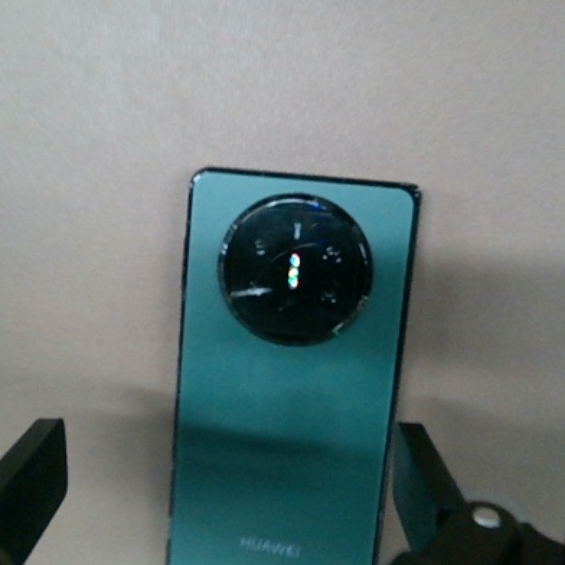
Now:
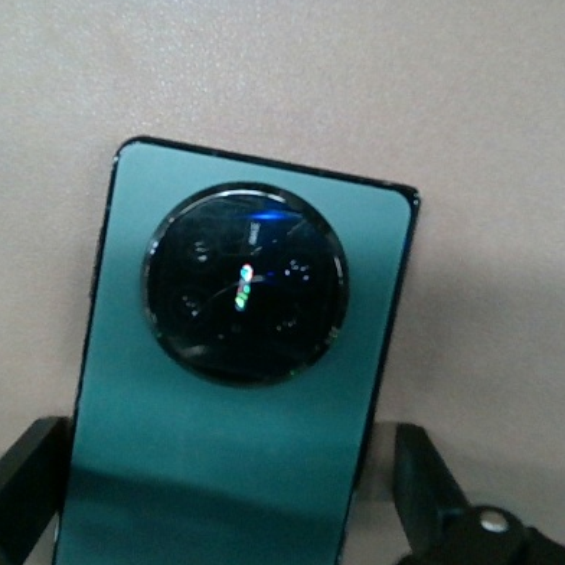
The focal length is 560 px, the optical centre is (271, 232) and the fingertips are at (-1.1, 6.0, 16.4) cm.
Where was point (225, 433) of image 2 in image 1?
[289, 381]
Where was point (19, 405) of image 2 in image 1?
[134, 376]
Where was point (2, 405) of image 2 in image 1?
[121, 377]
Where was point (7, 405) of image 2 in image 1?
[125, 376]
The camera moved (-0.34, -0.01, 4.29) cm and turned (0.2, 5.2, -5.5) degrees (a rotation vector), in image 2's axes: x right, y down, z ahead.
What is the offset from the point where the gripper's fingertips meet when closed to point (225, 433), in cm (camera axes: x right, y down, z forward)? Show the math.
Same point in image 1: (289, 381)
Lens distortion: small
Corrected for the turn = (289, 381) rotated by (-0.2, -5.2, 5.5) degrees = (224, 382)
Disparity in y = 382 - 433 = -51 px
Pixels from centre = 382 - 232 = 150 px
Depth = (focal length * move down - pixels from centre * move ahead) / disparity = (560 * (-0.01) - 150 * 4.29) / (-51) = (-5.6 - 643.5) / (-51) = -649.1 / (-51) = 12.7 cm
Right of the camera = (x - centre x) * depth / focal length = (225 - 271) * 12.7 / 560 = -1.0 cm
Down from the camera = (y - centre y) * depth / focal length = (433 - 232) * 12.7 / 560 = 4.6 cm
Offset = (right, down, depth) - fingertips = (-1.0, 4.6, 12.7) - (-1.1, 6.0, 16.4) = (0.1, -1.4, -3.7) cm
Between the fingers? no
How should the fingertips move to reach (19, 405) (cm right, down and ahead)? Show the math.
Same point in image 1: (134, 376)
Lens distortion: small
Corrected for the turn = (134, 376) rotated by (-0.2, -5.2, 5.5) degrees = (65, 365)
Disparity in x = 65 - 19 = 46 px
Pixels from centre = 65 - 271 = -206 px
Depth = (focal length * move right - pixels from centre * move ahead) / disparity = (560 * (-0.34) - (-206) * 4.29) / 46 = (-190.4 - (-883.74)) / 46 = 693.34 / 46 = 15.1 cm
Right of the camera = (x - centre x) * depth / focal length = (19 - 271) * 15.1 / 560 = -6.8 cm
Down from the camera = (y - centre y) * depth / focal length = (405 - 232) * 15.1 / 560 = 4.7 cm
Offset = (right, down, depth) - fingertips = (-6.8, 4.7, 15.1) - (-1.1, 6.0, 16.4) = (-5.7, -1.3, -1.3) cm
Between the fingers? no
